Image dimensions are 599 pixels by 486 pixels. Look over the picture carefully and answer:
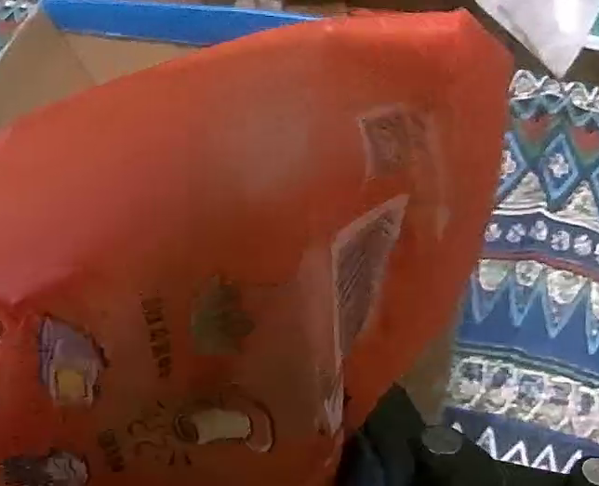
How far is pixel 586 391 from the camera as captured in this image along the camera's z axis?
257 mm

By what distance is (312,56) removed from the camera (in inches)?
2.63

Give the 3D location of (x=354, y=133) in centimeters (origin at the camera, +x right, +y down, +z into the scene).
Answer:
(0.7, -1.3, 7.1)

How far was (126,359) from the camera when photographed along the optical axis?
72mm

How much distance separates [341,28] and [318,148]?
0.015m

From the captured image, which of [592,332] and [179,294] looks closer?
[179,294]

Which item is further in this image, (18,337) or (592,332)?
(592,332)

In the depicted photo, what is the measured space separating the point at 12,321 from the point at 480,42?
74 millimetres

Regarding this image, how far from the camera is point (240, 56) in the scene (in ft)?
0.215

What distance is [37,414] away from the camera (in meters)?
0.072

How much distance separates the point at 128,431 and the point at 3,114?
24.1cm

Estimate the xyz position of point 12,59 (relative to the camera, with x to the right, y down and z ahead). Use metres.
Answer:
(-0.144, -0.094, 0.256)

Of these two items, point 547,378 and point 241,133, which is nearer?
point 241,133

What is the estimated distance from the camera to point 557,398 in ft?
0.837

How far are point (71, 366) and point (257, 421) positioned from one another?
27 mm

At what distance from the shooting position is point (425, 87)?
72mm

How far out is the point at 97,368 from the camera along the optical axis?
0.072 meters

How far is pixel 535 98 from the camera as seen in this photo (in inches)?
12.30

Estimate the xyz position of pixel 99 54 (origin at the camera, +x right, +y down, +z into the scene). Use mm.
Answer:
(-110, -106, 294)

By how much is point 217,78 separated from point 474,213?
43 mm

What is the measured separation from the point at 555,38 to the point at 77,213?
1.422ft
